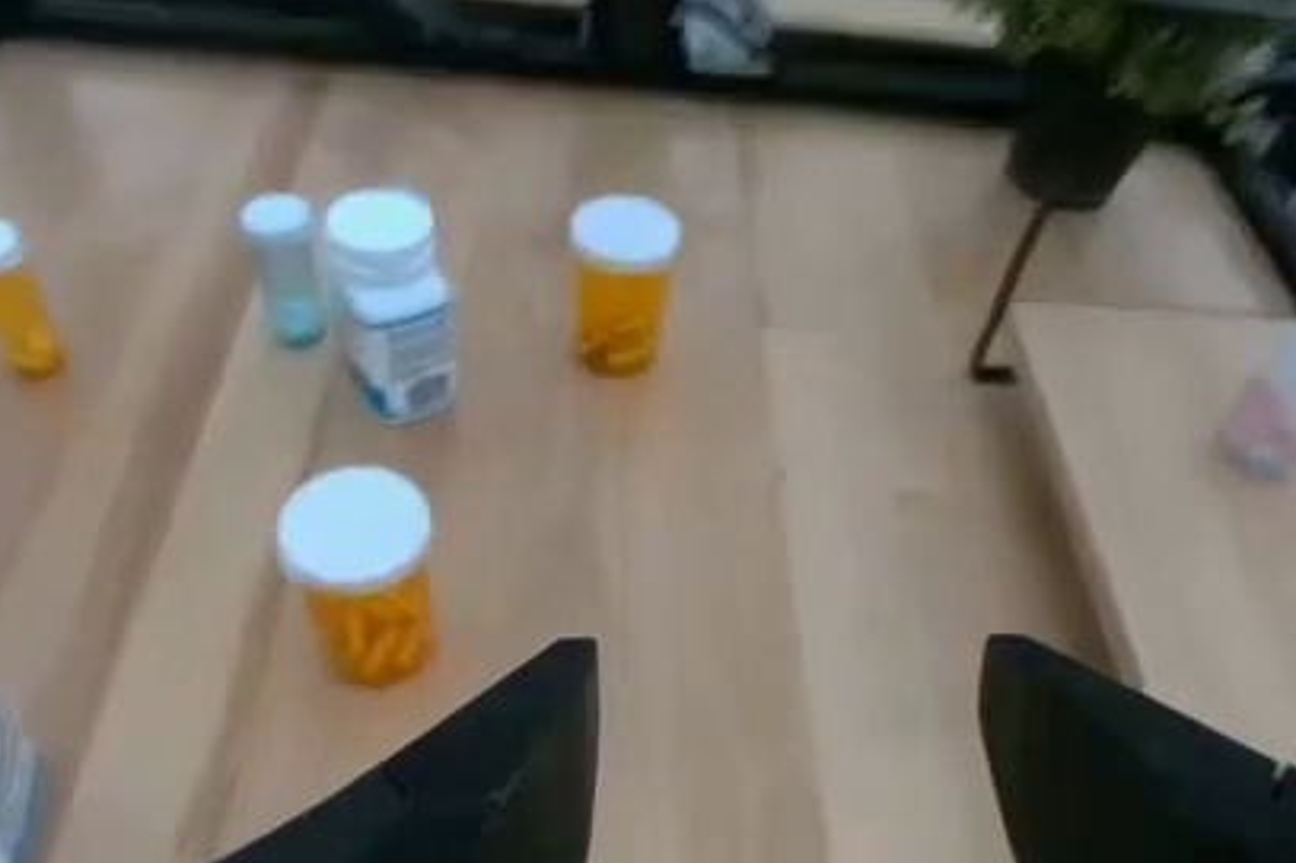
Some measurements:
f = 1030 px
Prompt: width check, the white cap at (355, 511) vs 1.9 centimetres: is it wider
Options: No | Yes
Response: Yes

